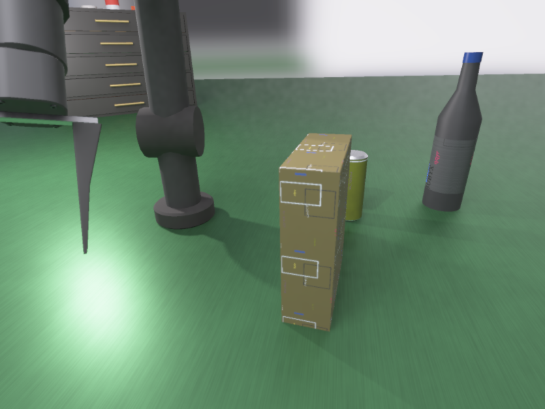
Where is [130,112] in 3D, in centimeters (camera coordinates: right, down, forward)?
(-89.3, -57.6, 199.7)

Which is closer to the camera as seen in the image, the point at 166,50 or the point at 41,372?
the point at 41,372

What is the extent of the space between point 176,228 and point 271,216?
193 mm

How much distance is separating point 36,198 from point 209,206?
19.03 inches

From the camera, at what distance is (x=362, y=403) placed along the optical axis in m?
0.304

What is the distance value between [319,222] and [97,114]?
199.5cm

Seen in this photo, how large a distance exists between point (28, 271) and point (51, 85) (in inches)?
15.13

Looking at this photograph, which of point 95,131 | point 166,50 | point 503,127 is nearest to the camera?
point 95,131

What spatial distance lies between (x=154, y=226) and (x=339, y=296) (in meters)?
0.394

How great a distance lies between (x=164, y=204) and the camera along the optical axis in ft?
2.128

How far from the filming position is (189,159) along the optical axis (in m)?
0.603

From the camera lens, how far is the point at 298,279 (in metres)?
0.365

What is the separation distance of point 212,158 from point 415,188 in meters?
0.631

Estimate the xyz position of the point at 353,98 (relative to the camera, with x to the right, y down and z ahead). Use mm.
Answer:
(611, -795, 2383)

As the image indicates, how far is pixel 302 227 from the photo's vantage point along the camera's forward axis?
0.334 meters

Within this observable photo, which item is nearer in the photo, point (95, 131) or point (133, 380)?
point (95, 131)

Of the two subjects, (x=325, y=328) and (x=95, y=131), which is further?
(x=325, y=328)

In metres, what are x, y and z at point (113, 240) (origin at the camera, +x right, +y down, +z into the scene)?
(-0.298, 0.067, 0.594)

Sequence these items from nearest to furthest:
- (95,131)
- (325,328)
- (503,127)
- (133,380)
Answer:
(95,131) → (133,380) → (325,328) → (503,127)

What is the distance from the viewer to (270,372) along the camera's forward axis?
33.7 centimetres

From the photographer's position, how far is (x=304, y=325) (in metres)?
0.392

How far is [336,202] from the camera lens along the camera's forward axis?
31.1cm

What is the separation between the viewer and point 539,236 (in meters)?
0.567
